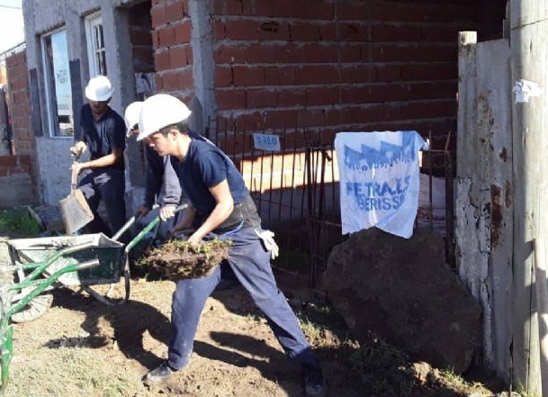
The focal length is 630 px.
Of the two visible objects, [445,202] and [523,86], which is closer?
[523,86]

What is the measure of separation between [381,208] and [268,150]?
73.5 inches

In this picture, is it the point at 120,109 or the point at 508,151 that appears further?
the point at 120,109

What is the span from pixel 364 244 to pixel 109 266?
2085 mm

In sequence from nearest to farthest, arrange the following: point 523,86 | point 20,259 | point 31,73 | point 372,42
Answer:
point 523,86 < point 20,259 < point 372,42 < point 31,73

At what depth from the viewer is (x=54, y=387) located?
409cm

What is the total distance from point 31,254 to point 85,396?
1.67 m

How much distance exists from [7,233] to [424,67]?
246 inches

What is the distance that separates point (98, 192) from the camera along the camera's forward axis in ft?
21.0

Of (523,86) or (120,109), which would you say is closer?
(523,86)

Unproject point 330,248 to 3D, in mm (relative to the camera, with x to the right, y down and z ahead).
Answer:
(539, 470, 6028)

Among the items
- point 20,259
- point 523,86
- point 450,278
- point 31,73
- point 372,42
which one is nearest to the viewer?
point 523,86

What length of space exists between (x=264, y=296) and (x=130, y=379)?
109cm

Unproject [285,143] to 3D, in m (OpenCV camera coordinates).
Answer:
(0.12, -0.57, 6.63)

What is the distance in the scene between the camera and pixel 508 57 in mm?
3541

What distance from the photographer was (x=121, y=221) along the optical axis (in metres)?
6.47

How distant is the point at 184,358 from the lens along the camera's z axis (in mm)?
4168

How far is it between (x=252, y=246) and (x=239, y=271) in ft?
0.58

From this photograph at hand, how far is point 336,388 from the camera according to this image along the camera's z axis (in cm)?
403

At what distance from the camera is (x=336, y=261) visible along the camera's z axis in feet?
15.5

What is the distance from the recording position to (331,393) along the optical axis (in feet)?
13.0

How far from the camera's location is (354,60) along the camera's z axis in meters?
6.98

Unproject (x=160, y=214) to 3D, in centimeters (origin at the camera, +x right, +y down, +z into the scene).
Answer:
(-81, 11, 452)
